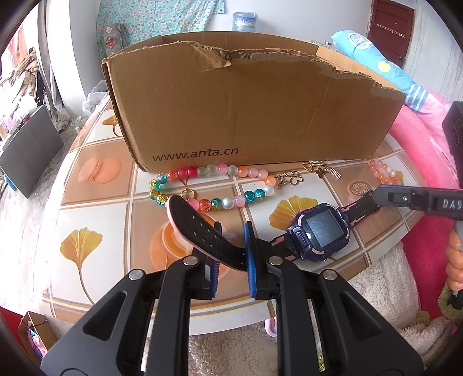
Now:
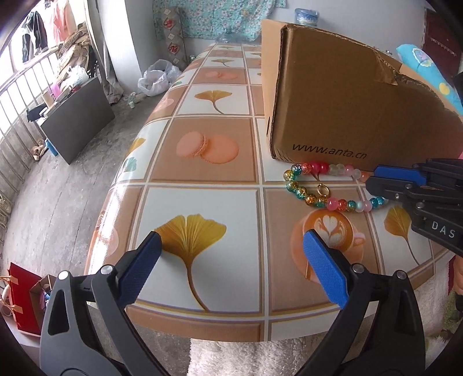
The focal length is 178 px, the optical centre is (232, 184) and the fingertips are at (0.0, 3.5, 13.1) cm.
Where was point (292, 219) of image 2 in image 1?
[154, 224]
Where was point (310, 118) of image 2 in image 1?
[153, 130]
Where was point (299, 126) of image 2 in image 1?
[148, 140]
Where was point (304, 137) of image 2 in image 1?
[158, 147]
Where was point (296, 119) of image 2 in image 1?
[142, 134]
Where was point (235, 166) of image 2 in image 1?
[115, 183]
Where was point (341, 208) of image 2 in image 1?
[203, 208]
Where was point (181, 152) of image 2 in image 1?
[81, 178]
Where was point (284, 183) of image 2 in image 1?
[151, 193]
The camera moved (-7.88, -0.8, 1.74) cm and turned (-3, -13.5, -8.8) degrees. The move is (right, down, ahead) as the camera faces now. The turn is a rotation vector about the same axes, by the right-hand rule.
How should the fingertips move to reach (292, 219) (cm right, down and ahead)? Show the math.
Same point in image 1: (154, 224)
Lens distortion: too large to triangulate
Depth by eye ≈ 12.4 cm
Right of the camera ≈ 4.4 cm
Down from the camera ≈ 2.6 cm
From the fingertips = (right, down, depth) - fingertips = (4.4, 2.6, 12.4) - (0.0, 3.5, 13.1) = (4.4, -0.9, -0.7) cm
Between the fingers? maybe
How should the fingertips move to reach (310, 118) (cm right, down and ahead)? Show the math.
Same point in image 1: (153, 130)
Lens distortion: too large to triangulate
Depth by eye ≈ 11.1 cm
Right of the camera ≈ 5.5 cm
Down from the camera ≈ -4.6 cm
From the fingertips = (right, down, depth) - fingertips = (5.5, -4.6, 11.1) - (0.0, 3.5, 13.1) = (5.5, -8.1, -2.0) cm
Between the fingers? no
